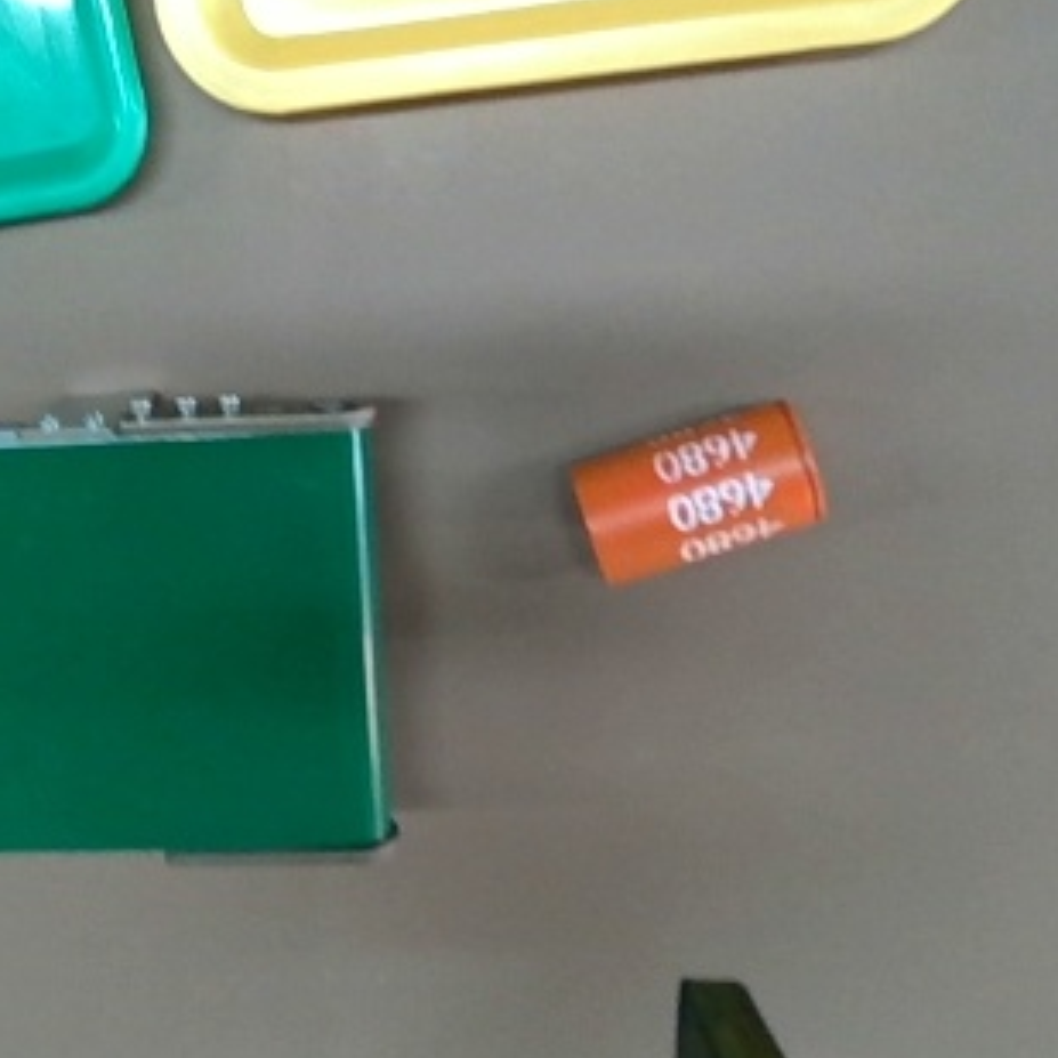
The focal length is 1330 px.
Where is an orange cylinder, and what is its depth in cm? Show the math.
Position in the image: (679, 498)
Endpoints: (586, 528), (814, 455)
Size in the image = sqrt((814 - 586)^2 + (528 - 455)^2) = 239 px
Physical size ≈ 8.0 cm
Depth = focal length * physical size / size in the image = 1330 * 8.0 / 239 = 44.5 cm
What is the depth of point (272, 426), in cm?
42.2
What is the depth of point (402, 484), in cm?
49.5
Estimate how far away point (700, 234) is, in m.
0.46
